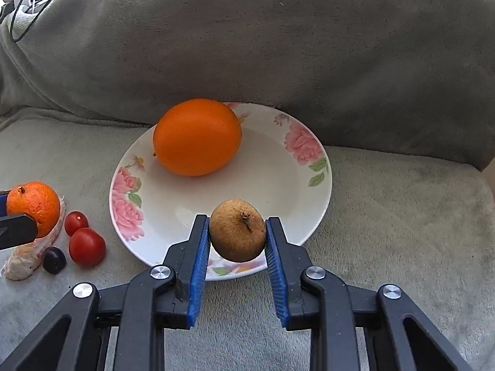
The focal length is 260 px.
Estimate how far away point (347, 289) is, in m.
0.069
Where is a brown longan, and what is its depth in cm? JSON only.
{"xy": [238, 230], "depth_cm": 10.7}
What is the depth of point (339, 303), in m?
0.063
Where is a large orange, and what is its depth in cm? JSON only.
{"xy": [197, 136], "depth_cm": 19.8}
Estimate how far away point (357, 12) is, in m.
0.150
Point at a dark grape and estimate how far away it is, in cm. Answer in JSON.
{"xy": [54, 259], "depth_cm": 17.0}
